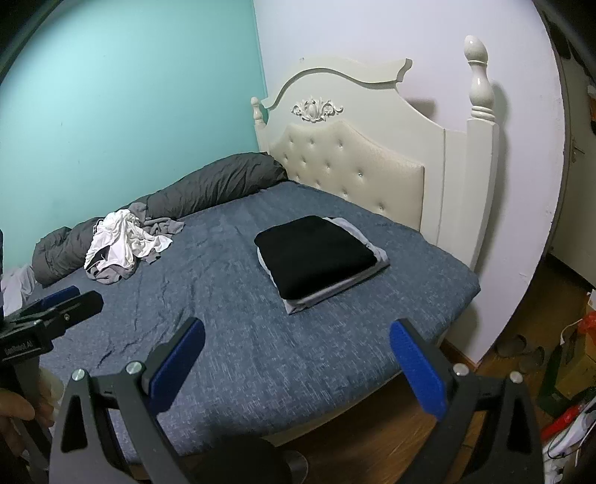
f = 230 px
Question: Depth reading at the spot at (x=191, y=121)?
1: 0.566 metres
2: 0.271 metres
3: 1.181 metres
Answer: 3

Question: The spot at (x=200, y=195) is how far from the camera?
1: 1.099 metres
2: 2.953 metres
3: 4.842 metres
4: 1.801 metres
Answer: 1

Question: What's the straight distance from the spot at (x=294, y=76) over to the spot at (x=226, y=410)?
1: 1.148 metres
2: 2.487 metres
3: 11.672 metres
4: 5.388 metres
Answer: 1

